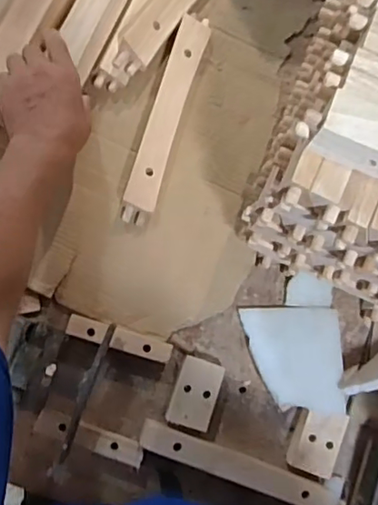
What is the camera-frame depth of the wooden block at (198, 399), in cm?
67.0
